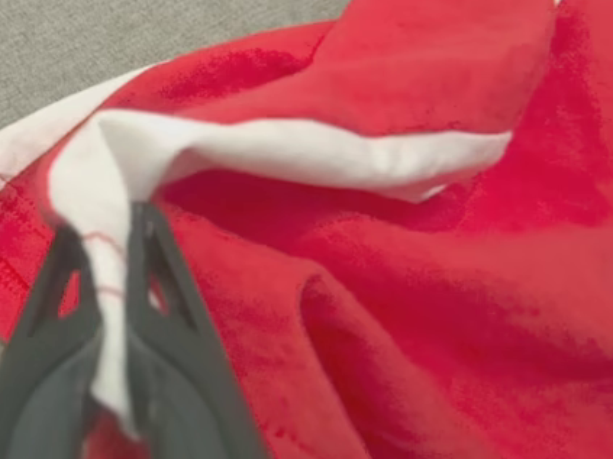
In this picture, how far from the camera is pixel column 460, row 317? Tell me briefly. Its depth is about 163 millimeters.
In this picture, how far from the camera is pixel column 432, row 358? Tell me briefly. Its depth is about 165 millimeters.
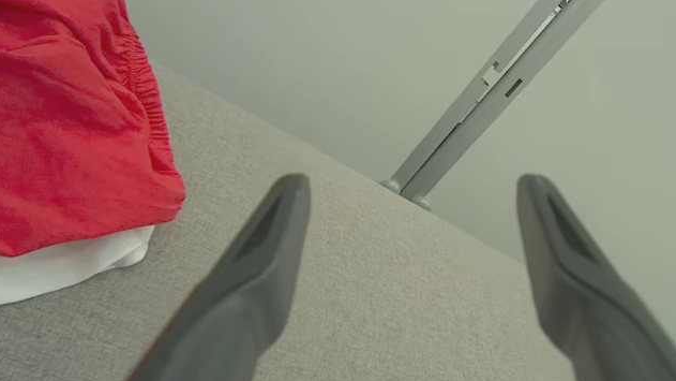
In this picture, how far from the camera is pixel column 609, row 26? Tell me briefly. Its depth is about 736 millimeters.
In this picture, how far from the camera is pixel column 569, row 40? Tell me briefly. Its depth is about 751 millimeters.
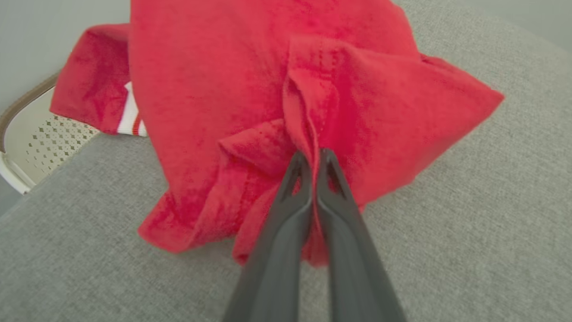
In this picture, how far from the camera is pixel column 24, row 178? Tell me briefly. Its depth is about 359 millimeters.
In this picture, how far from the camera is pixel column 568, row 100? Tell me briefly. Its depth is about 198 millimeters.
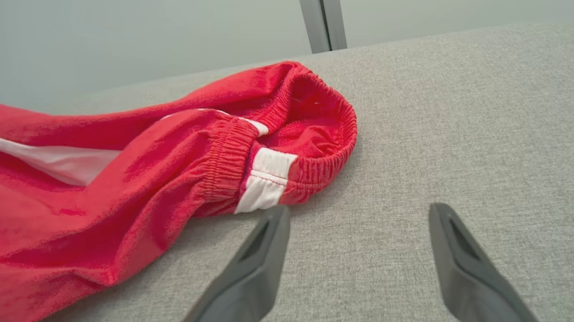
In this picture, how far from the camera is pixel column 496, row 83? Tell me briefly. Its depth is about 264 millimeters.
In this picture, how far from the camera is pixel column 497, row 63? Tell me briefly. Its depth is about 293 millimeters.
